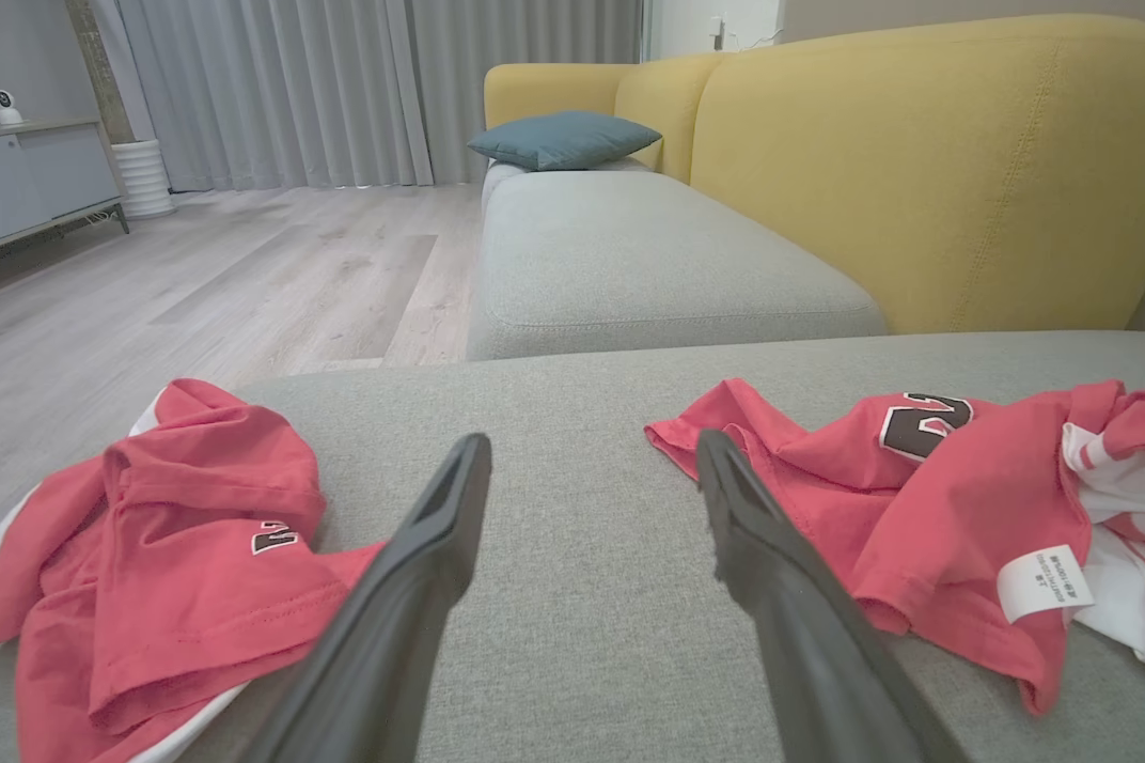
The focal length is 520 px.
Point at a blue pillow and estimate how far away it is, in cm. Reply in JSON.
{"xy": [559, 139], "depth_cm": 161.4}
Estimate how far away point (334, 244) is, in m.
2.217
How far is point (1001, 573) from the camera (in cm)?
22.4
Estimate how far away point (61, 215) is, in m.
2.019
